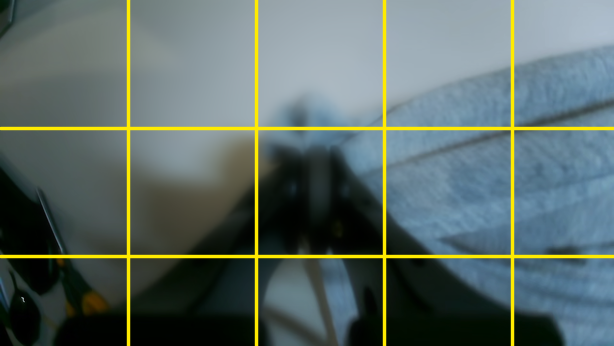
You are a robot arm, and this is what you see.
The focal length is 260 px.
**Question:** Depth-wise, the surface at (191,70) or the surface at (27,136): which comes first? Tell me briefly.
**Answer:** Going with the surface at (191,70).

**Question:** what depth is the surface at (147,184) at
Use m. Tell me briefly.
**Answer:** 0.266 meters, roughly.

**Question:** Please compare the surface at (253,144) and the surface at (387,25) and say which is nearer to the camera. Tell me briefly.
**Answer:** Looks like the surface at (387,25).

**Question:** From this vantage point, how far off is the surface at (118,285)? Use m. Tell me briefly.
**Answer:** Depth: 0.303 meters.

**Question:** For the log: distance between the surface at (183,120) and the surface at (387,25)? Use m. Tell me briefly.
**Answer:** Just about 0.187 meters.

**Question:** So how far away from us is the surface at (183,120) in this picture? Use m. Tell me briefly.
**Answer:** It's roughly 0.239 meters from the lens.

